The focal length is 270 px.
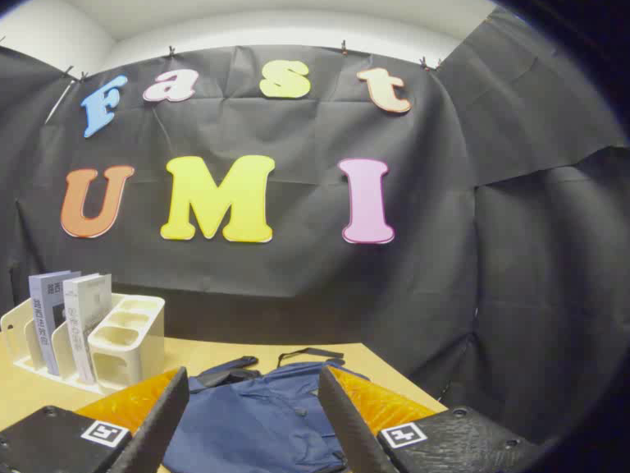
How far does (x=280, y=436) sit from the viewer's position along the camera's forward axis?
281 millimetres

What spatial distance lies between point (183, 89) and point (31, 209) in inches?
33.37

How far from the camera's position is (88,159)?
730 mm

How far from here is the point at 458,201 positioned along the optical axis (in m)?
0.83

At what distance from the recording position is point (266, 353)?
2.279 feet

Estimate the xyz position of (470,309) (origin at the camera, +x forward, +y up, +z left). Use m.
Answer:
(0.803, -0.251, -0.564)

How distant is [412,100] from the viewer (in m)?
0.91

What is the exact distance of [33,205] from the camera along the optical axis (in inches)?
25.02

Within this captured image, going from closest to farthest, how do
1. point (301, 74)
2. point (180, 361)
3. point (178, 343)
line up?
point (180, 361), point (178, 343), point (301, 74)

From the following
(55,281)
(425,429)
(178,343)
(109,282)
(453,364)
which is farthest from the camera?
(453,364)

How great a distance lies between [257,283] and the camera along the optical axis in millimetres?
751

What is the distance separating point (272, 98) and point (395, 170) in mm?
514

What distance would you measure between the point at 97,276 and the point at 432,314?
3.122 feet

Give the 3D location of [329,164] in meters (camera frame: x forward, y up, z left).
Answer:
(0.843, 0.261, -0.055)

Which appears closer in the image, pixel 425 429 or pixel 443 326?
pixel 425 429

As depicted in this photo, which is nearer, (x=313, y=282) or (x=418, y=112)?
(x=313, y=282)

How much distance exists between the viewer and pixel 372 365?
2.166ft

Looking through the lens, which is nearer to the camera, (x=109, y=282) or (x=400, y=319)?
(x=109, y=282)

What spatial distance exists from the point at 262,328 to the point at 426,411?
741 millimetres

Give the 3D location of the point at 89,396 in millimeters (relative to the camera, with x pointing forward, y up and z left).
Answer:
(282, -337, 410)

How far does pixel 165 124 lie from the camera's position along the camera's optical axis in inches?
31.62

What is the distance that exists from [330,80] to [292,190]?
584 mm

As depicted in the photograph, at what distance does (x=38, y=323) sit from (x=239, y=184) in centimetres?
69.3
